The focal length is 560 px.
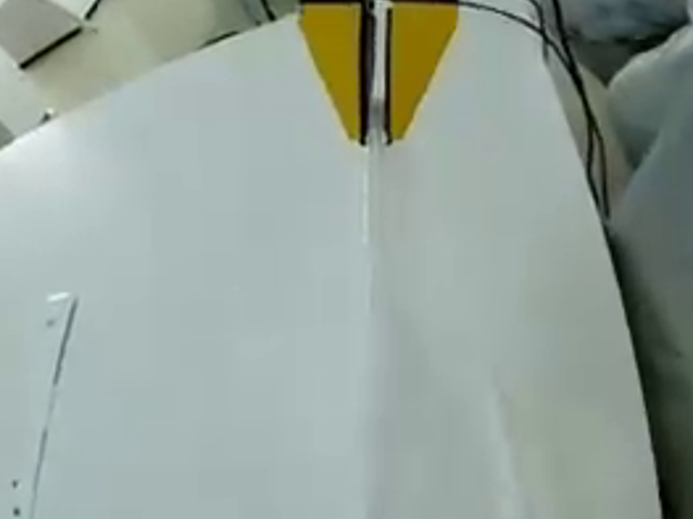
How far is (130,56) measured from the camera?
2885 mm

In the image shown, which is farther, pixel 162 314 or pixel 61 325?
pixel 61 325

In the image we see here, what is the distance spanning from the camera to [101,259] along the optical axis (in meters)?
0.640

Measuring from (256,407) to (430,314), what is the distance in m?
0.161

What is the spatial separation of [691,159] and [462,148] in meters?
0.236

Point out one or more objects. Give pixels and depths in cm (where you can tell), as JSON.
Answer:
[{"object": "long white bench", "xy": [169, 446], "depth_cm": 45.6}, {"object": "clear plastic zip bag", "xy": [367, 364]}]

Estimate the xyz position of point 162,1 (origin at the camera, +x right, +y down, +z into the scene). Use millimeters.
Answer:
(-1203, -1682, 3219)

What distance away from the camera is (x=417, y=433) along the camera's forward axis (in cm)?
38.4

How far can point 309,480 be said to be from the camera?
15.50 inches

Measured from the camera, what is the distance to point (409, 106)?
17.4cm

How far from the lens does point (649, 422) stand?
342 mm

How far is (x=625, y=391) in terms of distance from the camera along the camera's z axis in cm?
34.0

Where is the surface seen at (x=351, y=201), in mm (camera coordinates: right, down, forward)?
(5, -55, 531)

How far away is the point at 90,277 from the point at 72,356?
0.106 metres

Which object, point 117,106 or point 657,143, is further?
point 117,106

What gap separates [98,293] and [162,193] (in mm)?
145

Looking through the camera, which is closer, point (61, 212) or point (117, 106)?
point (61, 212)

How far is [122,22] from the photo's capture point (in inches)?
130.52
